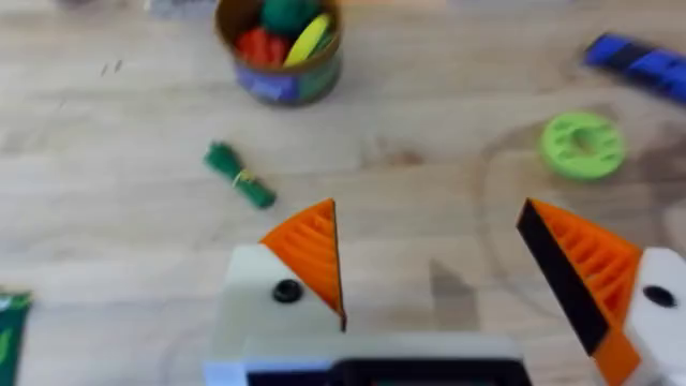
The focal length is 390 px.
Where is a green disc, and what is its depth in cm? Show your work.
Position in the image: (582, 143)
Opposite edges: (540, 145), (624, 145)
Apparent span = 624 − 540 = 84 px
Real span ≈ 9.6 cm
Depth = focal length × real span ÷ apparent span = 390 × 9.6 ÷ 84 = 44.6 cm
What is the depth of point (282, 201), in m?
0.46
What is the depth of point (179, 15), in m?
0.55
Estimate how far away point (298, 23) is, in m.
0.44
